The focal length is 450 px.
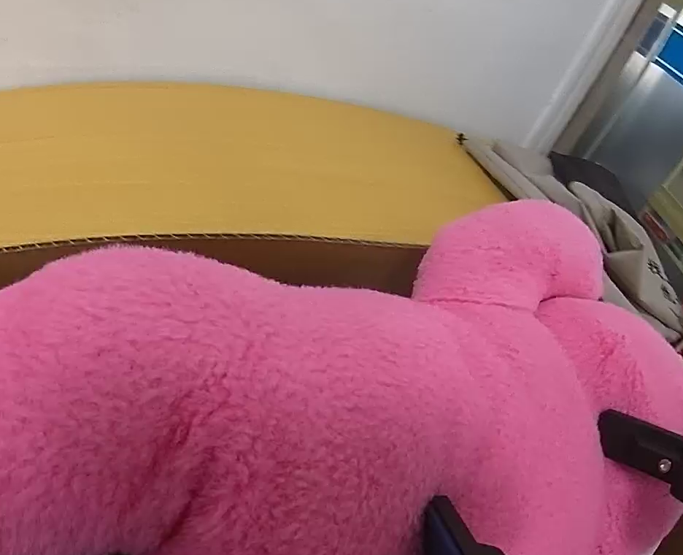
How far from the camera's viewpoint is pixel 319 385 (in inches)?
4.08

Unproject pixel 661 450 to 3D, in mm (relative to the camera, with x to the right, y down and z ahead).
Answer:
(114, 51, 118)

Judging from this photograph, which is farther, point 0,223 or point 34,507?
point 0,223

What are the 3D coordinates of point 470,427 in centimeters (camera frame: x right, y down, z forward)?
(3.7, 4.0, 11.7)

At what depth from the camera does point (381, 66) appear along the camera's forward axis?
1.952ft

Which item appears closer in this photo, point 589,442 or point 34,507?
point 34,507

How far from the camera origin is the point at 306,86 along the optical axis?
0.58 metres

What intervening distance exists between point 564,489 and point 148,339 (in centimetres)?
13.7

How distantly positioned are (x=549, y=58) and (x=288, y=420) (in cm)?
79.4

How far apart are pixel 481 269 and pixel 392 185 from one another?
30.7 cm

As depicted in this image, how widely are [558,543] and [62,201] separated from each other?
353mm

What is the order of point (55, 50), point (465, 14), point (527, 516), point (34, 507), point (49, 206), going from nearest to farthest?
point (34, 507) → point (527, 516) → point (49, 206) → point (55, 50) → point (465, 14)

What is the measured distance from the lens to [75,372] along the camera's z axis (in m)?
0.08

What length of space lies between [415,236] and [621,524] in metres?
0.30

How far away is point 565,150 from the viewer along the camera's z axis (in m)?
0.79

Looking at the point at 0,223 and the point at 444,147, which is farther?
the point at 444,147

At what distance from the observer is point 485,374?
0.13 m

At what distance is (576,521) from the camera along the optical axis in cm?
12.8

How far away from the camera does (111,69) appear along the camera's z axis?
457mm

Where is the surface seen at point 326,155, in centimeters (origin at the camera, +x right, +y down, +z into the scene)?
(-1.3, -12.8, 45.5)

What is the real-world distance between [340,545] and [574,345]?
122 millimetres

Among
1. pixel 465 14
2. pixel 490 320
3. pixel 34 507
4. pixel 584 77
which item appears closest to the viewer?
pixel 34 507

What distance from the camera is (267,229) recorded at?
33.1cm
